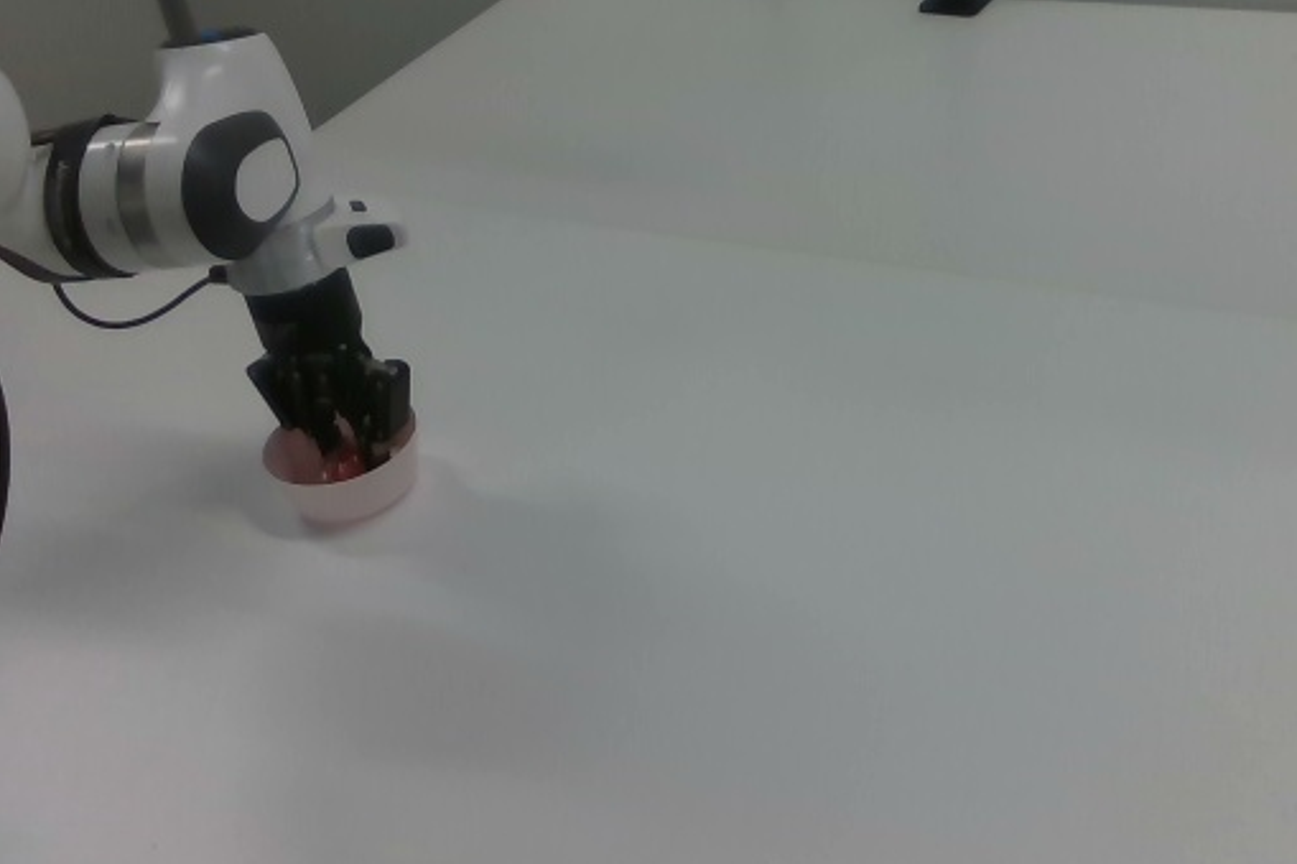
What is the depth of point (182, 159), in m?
0.95
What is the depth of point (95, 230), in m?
0.97
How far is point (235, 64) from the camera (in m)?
1.02
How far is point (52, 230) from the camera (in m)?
0.98
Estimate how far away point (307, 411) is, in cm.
117.3
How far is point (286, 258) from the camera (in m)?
1.08
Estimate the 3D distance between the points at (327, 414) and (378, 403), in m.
0.08
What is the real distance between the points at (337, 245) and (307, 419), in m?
0.16
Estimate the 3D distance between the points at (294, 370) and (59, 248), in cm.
21.3
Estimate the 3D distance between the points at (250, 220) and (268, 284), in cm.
10.6
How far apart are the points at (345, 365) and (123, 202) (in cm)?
22.6
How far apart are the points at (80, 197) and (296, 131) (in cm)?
15.4
